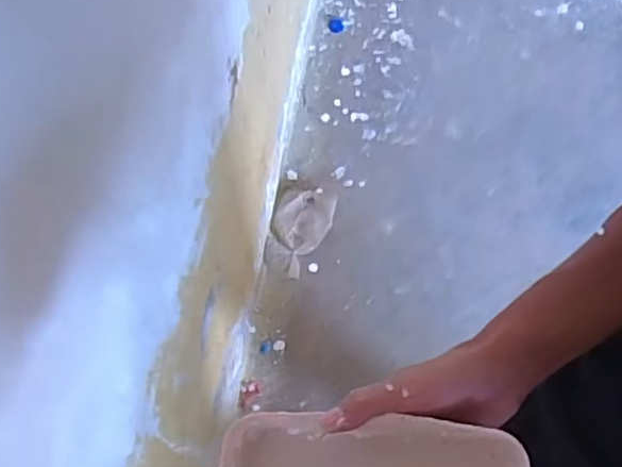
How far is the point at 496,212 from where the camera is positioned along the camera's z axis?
1604 mm

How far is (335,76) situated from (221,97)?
73.0 cm

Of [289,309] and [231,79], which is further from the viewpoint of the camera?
[289,309]

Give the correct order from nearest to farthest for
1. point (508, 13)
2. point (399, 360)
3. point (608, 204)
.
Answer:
point (399, 360) → point (608, 204) → point (508, 13)

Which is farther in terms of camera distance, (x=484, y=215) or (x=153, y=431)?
(x=484, y=215)

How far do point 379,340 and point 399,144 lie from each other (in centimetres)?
51.2

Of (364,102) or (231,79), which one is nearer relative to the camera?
(231,79)

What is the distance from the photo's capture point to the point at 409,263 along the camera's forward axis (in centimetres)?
156.0

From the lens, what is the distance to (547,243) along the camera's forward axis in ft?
5.109

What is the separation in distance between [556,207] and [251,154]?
73.7 cm

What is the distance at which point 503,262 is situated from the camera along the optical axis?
154.3cm

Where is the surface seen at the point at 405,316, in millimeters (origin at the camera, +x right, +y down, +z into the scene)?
(217, 189, 1491)

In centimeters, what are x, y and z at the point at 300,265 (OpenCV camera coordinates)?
(-2.2, 7.8, 155.5)

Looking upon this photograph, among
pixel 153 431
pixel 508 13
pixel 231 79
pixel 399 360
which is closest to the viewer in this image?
pixel 153 431

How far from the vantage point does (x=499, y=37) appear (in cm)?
182.2

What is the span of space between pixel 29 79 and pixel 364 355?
0.826m

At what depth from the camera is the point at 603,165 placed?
5.343 ft

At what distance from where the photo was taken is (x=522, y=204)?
5.265ft

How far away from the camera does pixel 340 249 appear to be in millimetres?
1585

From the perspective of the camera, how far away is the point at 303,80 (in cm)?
176.9

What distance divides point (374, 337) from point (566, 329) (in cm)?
106.5

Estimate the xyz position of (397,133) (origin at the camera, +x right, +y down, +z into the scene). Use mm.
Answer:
(217, -239, 1696)

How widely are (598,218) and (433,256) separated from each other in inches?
16.31
